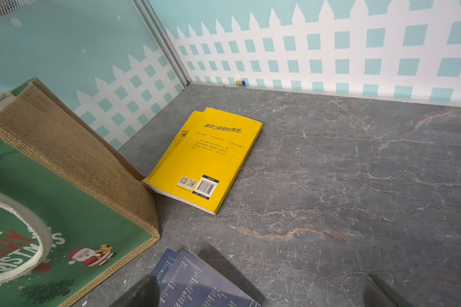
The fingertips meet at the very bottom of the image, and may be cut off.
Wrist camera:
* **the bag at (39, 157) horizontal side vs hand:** Left.
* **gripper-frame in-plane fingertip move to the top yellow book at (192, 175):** Left: 0.129 metres, down: 0.088 metres.
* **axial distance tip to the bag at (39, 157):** 0.152 metres.
